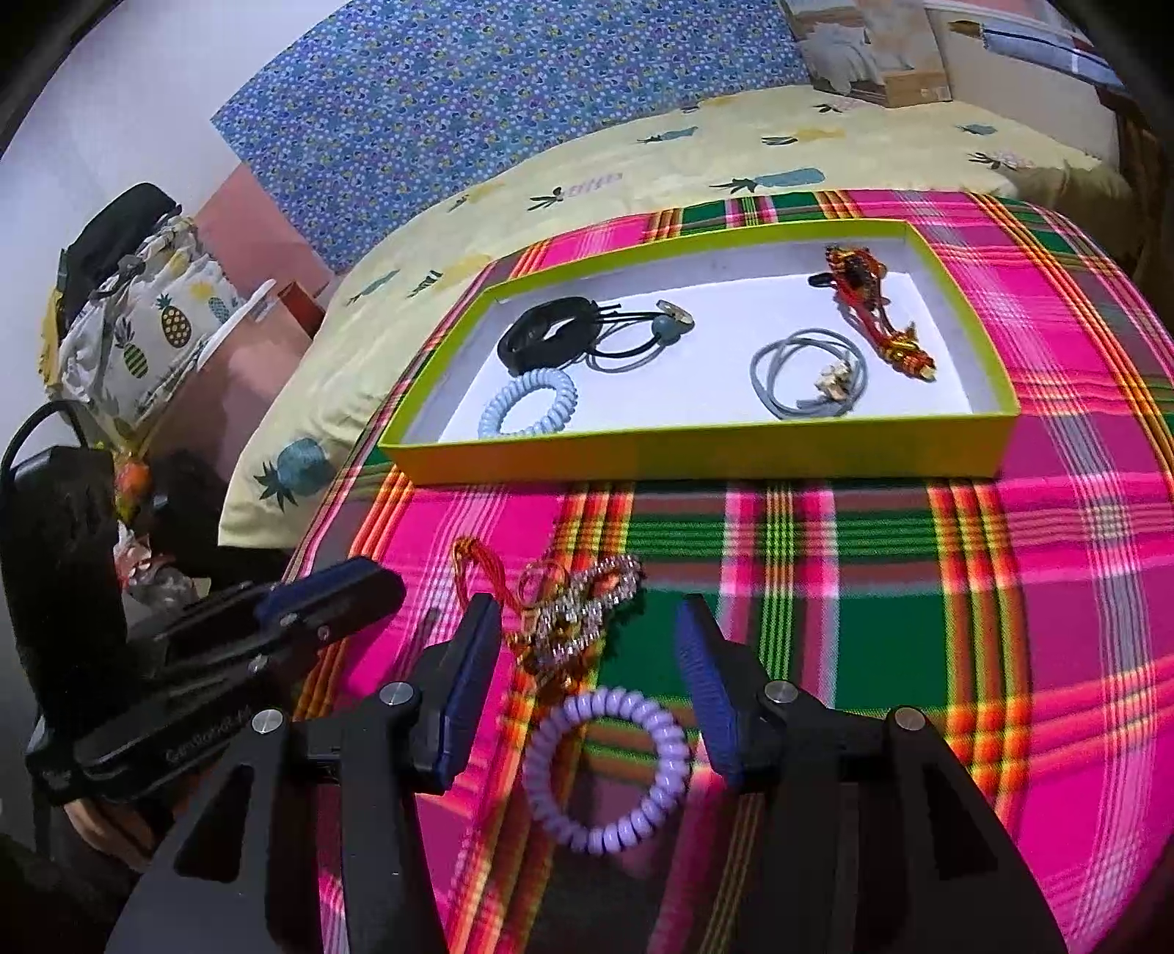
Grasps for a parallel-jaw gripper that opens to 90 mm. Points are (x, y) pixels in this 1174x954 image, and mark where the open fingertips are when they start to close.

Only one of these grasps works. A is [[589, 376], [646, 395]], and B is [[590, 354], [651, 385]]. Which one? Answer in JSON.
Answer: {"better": "B", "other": "slips"}

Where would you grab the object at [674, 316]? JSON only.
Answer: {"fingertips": [[634, 337], [679, 353]]}

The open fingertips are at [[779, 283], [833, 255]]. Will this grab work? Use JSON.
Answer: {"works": false, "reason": "misses"}

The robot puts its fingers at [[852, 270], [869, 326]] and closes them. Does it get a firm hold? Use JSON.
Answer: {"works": false, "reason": "slips"}

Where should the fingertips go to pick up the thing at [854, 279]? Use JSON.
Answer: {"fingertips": [[835, 316], [903, 291]]}

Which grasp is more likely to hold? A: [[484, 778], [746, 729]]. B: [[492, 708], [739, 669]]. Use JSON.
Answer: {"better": "A", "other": "slips"}

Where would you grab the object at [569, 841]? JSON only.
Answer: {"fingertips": [[500, 765], [728, 760]]}

